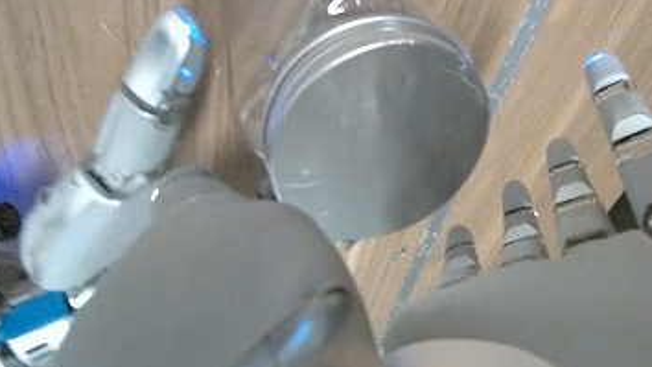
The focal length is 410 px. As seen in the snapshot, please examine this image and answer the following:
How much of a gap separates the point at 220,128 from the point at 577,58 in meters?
0.257

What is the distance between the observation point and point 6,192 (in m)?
0.273

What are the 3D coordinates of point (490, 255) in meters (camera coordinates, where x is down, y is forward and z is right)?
(0.070, 0.405, 0.174)

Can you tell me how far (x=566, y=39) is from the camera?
26.3cm

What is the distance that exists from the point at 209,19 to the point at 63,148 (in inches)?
4.07

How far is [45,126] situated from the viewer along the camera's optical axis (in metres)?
0.253

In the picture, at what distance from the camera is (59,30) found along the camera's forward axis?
22.4cm

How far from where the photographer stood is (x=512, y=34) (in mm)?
257

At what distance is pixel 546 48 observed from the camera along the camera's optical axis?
0.266 meters

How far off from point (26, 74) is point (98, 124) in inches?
1.35

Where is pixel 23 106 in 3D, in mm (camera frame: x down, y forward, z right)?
(-36, 244, -141)

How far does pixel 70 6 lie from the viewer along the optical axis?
21.7 centimetres

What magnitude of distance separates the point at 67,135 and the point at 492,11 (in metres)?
0.251

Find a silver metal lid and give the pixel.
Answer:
(376,128)

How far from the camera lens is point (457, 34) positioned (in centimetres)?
25.3
